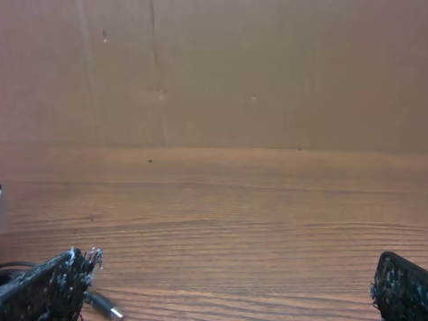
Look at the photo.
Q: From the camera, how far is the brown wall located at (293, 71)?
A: Roughly 557mm from the viewpoint.
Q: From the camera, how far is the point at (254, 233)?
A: Roughly 381mm from the viewpoint.
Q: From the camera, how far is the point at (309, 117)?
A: Roughly 590mm from the viewpoint.
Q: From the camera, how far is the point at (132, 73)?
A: Roughly 598mm from the viewpoint.
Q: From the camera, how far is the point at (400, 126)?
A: Roughly 574mm from the viewpoint.
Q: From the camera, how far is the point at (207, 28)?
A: Roughly 545mm from the viewpoint.
